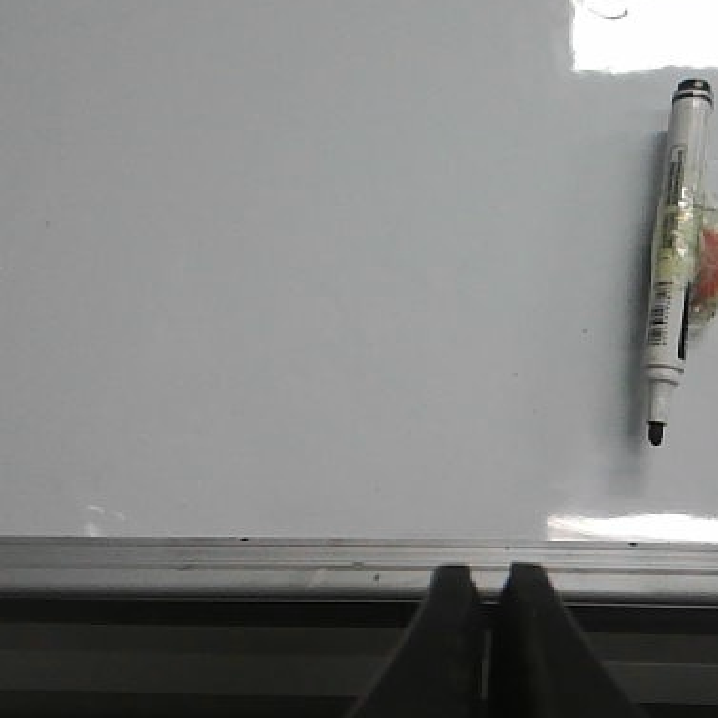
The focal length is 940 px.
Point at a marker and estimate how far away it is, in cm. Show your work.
Pixel: (680, 204)
Endpoints: (653, 444), (693, 81)
Apparent size = sqrt((693 - 653)^2 + (444 - 81)^2) = 365 px
True size: about 13.3 cm
Distance from the camera = focal length * true size / apparent size = 940 * 13.3 / 365 = 34.3 cm
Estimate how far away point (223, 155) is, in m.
0.363
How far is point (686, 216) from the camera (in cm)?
33.0
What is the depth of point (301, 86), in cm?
36.9
